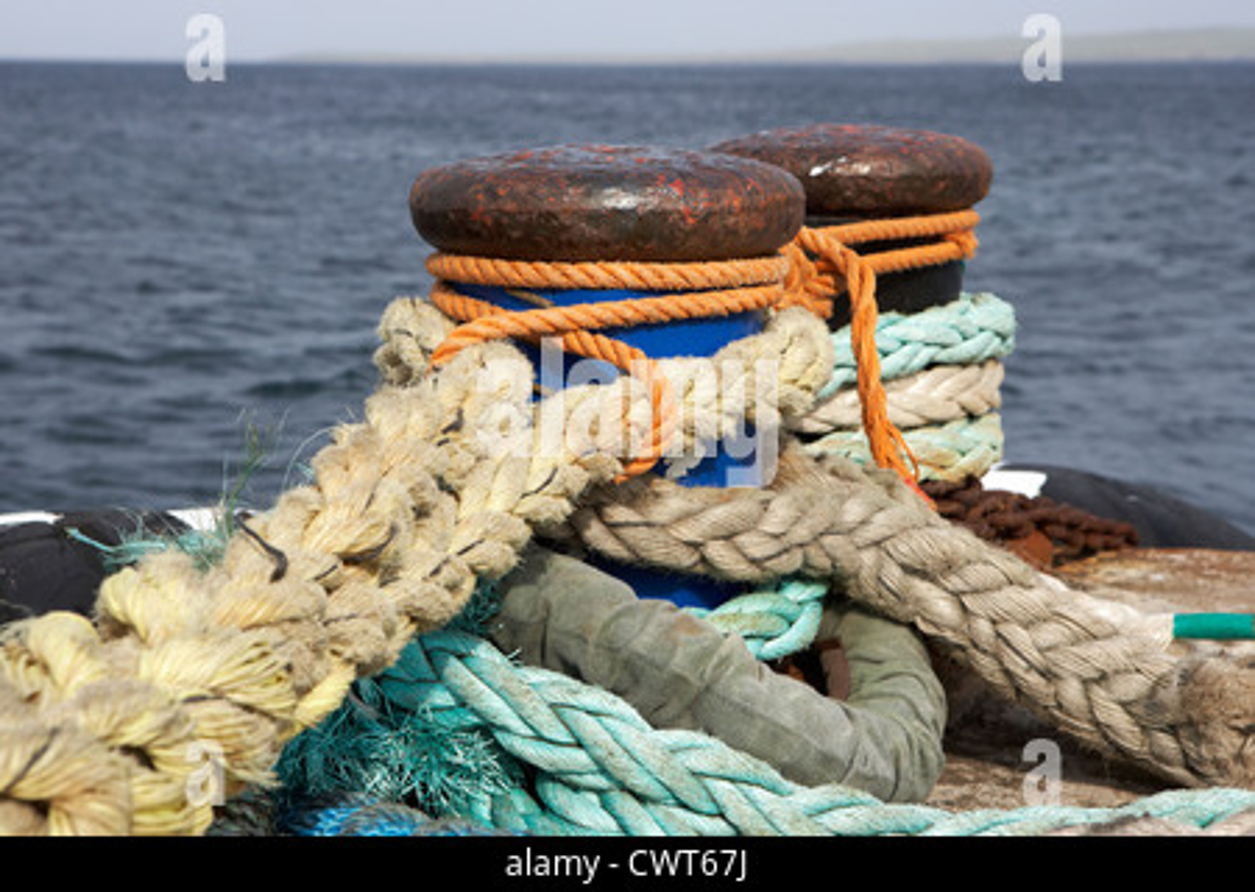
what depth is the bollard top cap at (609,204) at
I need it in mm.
2070
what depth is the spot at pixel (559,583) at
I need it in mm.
2031
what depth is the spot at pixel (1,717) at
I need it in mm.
1493
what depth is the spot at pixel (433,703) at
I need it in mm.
1961
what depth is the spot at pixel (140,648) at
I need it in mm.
1609
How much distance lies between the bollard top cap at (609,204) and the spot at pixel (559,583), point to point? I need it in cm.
34.6
